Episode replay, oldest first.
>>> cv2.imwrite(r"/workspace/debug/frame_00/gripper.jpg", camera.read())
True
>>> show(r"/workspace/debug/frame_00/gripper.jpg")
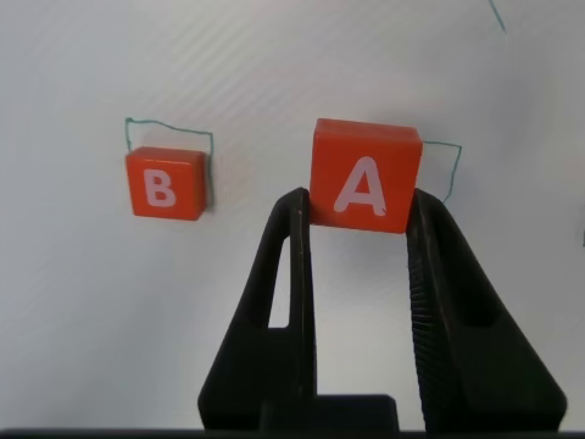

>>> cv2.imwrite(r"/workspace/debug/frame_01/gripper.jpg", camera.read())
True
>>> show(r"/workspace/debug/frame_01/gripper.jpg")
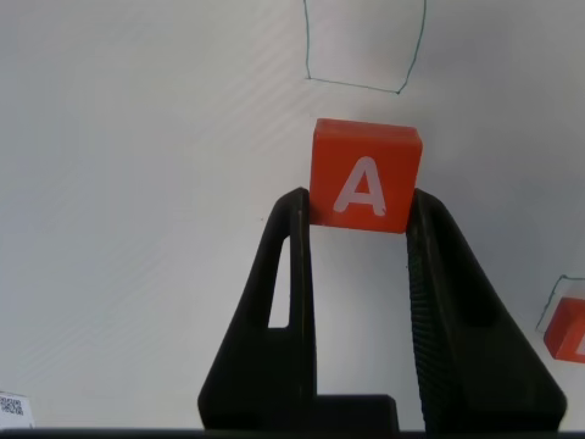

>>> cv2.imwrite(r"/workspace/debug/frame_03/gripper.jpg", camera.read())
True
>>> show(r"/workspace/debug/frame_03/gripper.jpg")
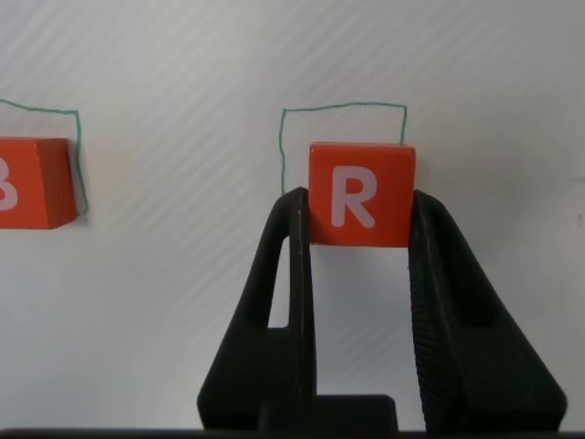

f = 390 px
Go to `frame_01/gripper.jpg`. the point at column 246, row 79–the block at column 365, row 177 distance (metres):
0.083
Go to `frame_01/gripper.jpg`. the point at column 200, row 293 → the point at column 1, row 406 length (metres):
0.194
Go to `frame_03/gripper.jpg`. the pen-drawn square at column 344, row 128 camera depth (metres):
0.132
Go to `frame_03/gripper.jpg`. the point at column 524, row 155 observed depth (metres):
0.130
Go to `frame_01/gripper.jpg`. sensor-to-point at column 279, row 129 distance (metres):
0.175
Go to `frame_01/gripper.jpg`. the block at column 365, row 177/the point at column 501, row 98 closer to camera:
block at column 365, row 177
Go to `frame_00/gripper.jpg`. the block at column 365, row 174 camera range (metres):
0.113
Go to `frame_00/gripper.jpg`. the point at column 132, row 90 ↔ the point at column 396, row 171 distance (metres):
0.125
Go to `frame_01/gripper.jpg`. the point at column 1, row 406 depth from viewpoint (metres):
0.294
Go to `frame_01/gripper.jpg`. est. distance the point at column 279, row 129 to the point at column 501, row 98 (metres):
0.094
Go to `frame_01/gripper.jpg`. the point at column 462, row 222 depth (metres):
0.181
